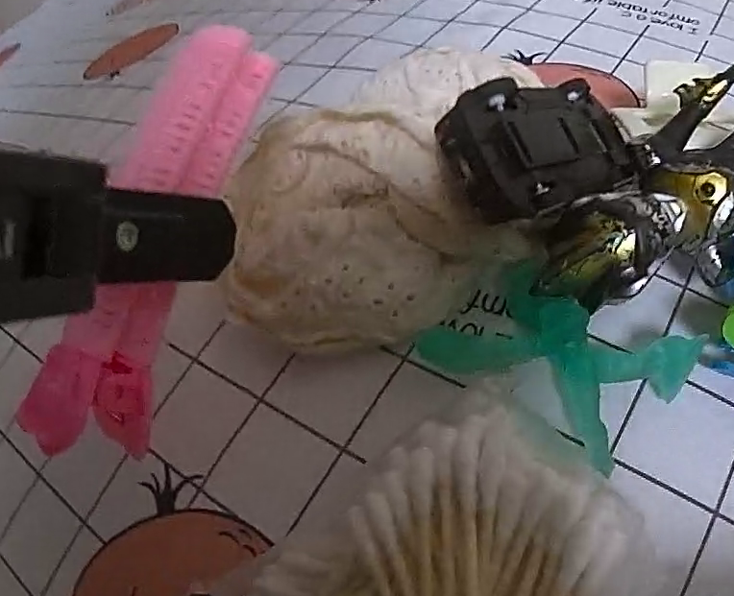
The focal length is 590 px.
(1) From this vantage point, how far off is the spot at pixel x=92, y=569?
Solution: about 138 millimeters
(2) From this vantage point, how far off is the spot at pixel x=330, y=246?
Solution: about 150 millimeters
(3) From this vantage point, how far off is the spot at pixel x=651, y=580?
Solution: about 106 millimeters
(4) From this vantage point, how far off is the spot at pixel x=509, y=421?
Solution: about 107 millimeters
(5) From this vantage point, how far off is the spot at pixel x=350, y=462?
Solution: about 140 millimeters
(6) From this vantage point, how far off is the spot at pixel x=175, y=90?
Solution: about 129 millimeters
